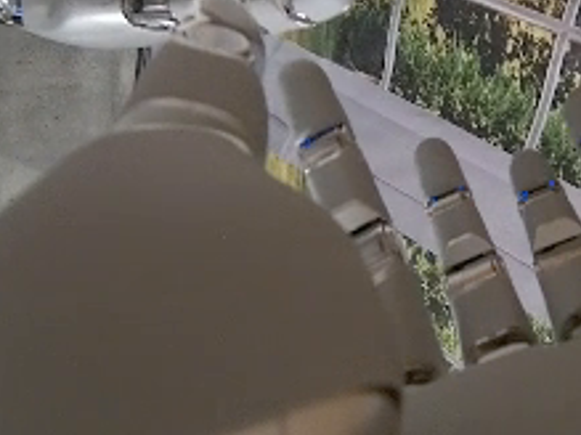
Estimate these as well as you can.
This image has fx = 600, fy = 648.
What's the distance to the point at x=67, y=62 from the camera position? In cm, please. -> 109.5 centimeters
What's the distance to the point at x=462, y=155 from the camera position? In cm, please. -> 64.1 centimeters
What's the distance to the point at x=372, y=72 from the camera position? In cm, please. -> 71.0 centimeters
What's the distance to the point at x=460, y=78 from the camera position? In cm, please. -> 61.9 centimeters
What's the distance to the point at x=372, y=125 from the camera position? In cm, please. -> 72.9 centimeters
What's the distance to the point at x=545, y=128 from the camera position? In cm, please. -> 55.5 centimeters
